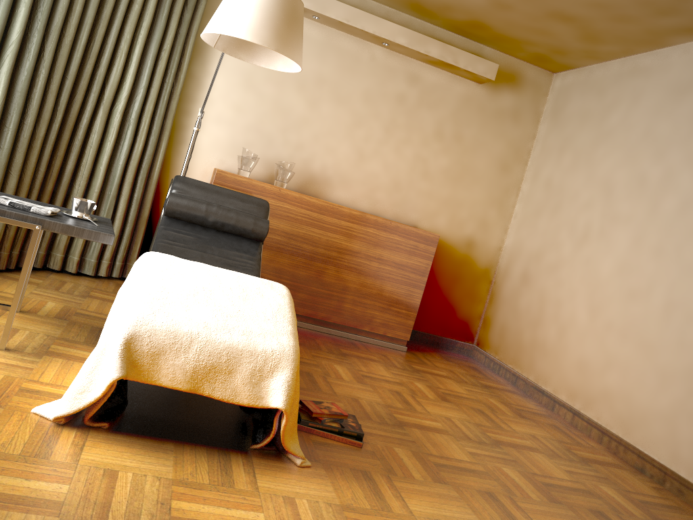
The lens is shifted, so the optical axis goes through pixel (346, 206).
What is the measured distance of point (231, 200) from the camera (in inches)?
134

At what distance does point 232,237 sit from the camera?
3.31 m

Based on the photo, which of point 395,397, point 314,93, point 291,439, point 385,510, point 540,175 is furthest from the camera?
point 540,175

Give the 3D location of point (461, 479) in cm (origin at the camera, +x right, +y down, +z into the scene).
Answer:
(45, 107, 233)

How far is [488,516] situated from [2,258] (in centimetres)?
280

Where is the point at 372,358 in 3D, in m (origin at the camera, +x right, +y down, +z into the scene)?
(0.17, 0.99, 3.89)

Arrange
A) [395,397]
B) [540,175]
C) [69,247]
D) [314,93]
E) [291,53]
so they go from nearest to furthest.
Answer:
1. [291,53]
2. [395,397]
3. [69,247]
4. [314,93]
5. [540,175]

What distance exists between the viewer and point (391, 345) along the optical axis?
4367 mm

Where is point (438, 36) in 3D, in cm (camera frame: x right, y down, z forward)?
(73, -134, 475)

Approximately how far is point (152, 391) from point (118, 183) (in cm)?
187

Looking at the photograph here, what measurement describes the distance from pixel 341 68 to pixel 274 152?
2.70 feet

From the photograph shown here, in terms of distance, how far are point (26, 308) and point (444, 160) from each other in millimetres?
3174

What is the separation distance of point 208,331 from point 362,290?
2.37 meters

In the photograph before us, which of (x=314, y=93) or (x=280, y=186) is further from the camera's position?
(x=314, y=93)

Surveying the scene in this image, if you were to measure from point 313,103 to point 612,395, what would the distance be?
281 cm

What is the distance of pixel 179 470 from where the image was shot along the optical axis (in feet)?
5.83

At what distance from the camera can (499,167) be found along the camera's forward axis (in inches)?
195

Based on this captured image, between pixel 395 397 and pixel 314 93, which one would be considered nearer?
pixel 395 397

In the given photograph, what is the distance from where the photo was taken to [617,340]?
3.56 metres

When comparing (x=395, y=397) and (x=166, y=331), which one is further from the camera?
(x=395, y=397)

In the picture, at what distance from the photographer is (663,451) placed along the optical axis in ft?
10.0

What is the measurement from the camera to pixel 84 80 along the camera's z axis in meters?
3.48

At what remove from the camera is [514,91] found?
16.2 ft
